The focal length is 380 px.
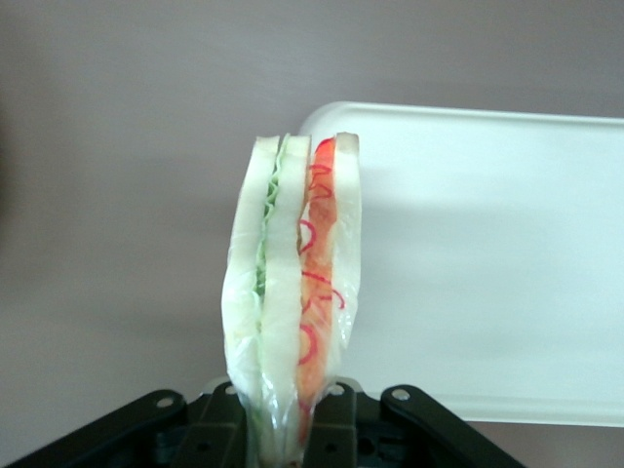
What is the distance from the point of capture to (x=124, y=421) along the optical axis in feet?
0.335

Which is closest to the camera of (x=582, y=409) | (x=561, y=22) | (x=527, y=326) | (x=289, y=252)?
(x=289, y=252)

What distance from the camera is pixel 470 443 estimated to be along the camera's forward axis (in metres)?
0.092

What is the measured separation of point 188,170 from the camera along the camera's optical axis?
29.6 cm

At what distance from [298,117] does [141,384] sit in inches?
10.86

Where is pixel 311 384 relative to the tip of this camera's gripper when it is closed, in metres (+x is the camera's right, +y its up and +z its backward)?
(0.011, 0.011, 0.057)

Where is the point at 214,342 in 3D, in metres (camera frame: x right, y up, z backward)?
(-0.089, -0.092, -0.335)

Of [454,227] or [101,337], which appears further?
[101,337]

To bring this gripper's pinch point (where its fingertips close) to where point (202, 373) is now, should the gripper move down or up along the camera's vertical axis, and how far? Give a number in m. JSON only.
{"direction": "down", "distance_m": 0.070}

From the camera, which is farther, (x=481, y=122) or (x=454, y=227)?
(x=454, y=227)

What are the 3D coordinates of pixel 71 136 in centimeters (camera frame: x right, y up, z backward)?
(-18.7, 7.9, -28.9)

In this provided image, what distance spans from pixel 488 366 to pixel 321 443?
11.97 inches

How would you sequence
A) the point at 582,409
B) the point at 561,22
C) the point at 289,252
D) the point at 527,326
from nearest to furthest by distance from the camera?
the point at 289,252, the point at 561,22, the point at 527,326, the point at 582,409

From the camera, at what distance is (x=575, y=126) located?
28.5 centimetres

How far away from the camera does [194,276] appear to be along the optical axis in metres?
0.319

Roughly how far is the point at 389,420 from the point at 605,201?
0.984ft

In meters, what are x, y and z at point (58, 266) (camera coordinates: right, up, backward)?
(-0.216, -0.023, -0.316)

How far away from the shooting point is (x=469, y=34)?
27.1 centimetres

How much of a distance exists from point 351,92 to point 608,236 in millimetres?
240

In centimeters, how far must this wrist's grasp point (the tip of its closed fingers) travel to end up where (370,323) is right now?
17.6

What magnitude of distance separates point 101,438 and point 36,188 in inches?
10.95

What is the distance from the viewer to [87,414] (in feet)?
1.160

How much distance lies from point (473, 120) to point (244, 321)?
0.249 metres

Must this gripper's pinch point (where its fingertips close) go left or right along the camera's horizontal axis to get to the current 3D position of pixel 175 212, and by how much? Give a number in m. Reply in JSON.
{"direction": "left", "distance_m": 0.100}

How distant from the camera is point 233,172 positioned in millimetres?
296

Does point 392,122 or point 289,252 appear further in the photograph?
point 392,122

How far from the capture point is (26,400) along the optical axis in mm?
349
